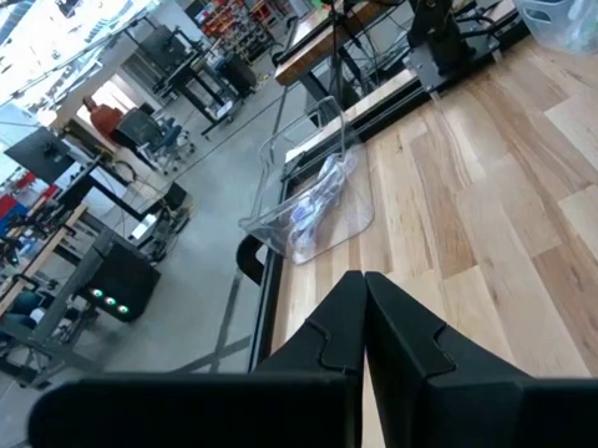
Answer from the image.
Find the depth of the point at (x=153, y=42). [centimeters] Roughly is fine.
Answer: 535 cm.
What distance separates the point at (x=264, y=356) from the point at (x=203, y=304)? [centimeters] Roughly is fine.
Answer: 245 cm.
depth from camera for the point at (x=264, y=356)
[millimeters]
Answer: 509 mm.
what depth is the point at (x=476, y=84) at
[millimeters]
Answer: 608 mm.
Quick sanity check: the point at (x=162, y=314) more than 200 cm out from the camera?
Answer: Yes.
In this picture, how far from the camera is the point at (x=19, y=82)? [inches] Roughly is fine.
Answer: 197 in.
